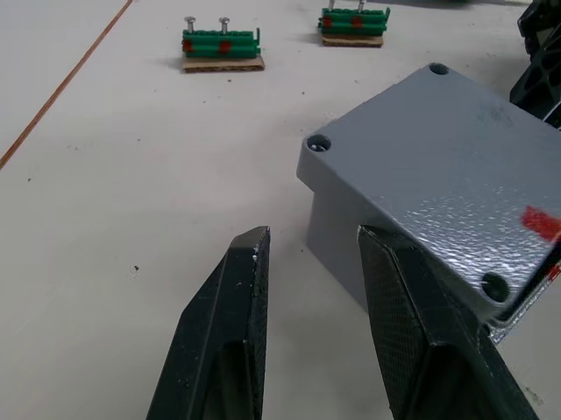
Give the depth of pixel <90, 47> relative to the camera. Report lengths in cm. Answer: 22.5
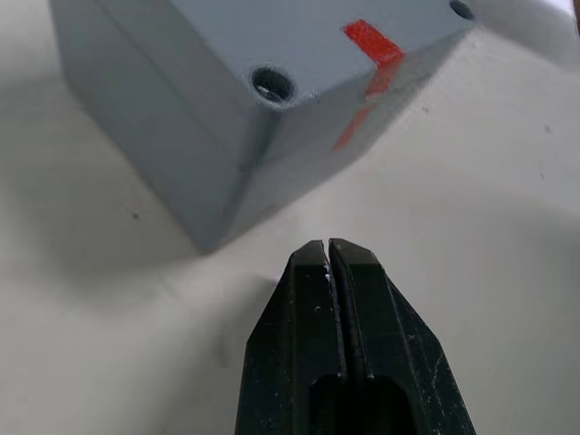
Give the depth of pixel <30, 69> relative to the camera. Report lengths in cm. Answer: 11.6
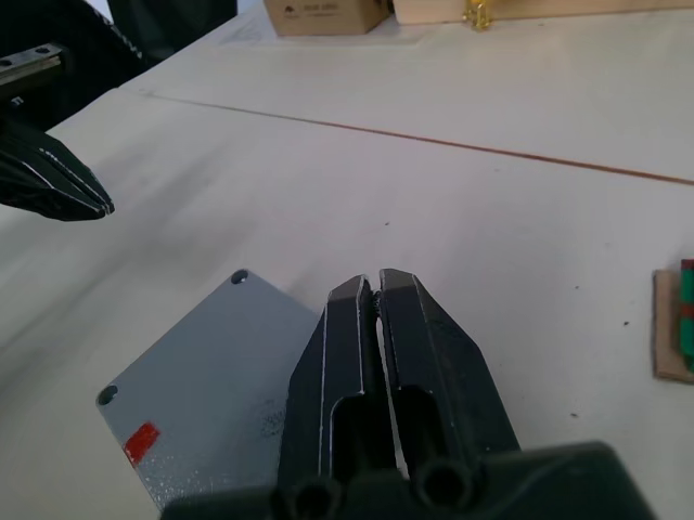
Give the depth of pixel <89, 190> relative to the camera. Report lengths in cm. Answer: 18.0
